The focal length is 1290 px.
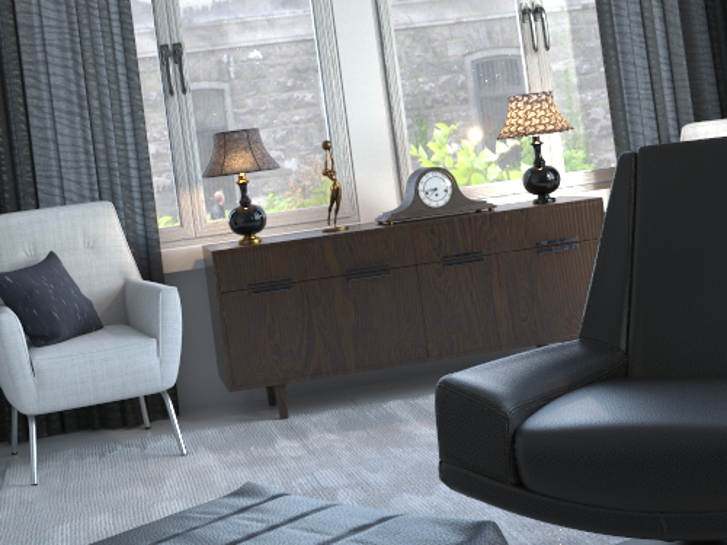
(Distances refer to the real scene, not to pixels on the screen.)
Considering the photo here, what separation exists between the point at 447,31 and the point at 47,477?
2269 millimetres

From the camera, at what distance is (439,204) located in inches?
181

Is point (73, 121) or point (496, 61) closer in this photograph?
point (73, 121)

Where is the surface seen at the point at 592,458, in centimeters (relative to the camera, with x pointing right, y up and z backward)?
(40, -32, -233)

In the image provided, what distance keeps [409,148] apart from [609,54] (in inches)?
33.3

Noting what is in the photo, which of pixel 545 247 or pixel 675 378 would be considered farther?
pixel 545 247

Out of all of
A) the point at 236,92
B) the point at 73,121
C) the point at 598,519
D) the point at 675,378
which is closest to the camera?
the point at 598,519

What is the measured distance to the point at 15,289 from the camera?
13.4ft

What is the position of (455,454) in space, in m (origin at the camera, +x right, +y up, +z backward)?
(0.17, -0.33, -2.46)

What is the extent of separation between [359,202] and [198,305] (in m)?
0.73

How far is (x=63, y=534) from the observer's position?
3.37 meters

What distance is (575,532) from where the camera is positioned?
9.59 feet

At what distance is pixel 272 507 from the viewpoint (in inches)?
78.4

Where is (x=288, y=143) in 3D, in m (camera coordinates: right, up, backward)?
(-0.29, 0.49, -4.90)

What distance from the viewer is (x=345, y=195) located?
4929 mm

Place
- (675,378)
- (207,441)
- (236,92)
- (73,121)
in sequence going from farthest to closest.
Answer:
(236,92) > (73,121) > (207,441) > (675,378)

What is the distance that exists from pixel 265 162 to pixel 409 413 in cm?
97

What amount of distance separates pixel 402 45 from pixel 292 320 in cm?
123

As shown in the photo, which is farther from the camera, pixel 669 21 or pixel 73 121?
pixel 669 21

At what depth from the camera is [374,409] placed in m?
4.48

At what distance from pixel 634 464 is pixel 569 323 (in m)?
2.36

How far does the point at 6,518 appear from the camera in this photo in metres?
3.58

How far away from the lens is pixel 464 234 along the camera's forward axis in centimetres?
453
